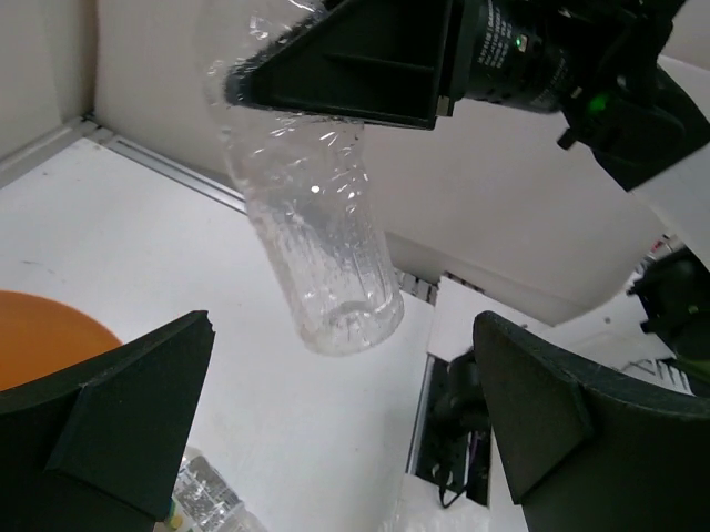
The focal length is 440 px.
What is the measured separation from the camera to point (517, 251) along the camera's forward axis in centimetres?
78.9

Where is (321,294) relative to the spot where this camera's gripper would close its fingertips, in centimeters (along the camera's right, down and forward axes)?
(-1.4, -0.5, 8.0)

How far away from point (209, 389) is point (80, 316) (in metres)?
0.268

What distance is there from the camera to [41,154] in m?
0.696

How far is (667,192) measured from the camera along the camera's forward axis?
11.31 inches

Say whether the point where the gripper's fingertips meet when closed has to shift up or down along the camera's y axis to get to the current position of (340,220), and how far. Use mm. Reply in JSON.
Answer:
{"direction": "up", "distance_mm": 43}

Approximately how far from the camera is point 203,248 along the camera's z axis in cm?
69.2

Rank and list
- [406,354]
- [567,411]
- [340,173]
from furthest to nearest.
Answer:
[406,354]
[340,173]
[567,411]

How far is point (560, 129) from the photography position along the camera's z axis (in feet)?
2.097

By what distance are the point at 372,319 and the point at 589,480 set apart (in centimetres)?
16.6

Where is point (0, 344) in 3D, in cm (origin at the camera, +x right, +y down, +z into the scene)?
(-27.5, 5.5, 33.0)

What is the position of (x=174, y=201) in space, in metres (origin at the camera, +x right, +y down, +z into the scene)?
(-0.311, -0.121, 0.732)

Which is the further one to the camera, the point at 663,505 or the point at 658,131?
the point at 658,131

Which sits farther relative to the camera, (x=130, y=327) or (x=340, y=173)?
(x=130, y=327)

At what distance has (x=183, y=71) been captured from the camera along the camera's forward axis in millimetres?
729

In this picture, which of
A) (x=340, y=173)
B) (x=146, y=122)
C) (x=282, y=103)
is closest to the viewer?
(x=282, y=103)

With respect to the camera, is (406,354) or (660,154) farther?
(406,354)

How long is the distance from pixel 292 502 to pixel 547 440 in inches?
19.45

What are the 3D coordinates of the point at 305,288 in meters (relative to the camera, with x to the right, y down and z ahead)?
(-0.028, 0.009, 0.229)

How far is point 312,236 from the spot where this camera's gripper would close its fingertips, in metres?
0.082

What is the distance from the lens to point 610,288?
79.0 centimetres

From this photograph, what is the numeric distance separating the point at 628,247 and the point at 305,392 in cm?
58.6

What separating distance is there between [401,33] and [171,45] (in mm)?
666

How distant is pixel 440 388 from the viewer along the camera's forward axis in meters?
0.682

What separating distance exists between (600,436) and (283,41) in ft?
0.595

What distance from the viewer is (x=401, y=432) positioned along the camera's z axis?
61.7 centimetres

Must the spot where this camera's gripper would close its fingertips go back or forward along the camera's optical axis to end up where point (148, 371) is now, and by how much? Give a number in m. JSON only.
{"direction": "back", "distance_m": 0.043}
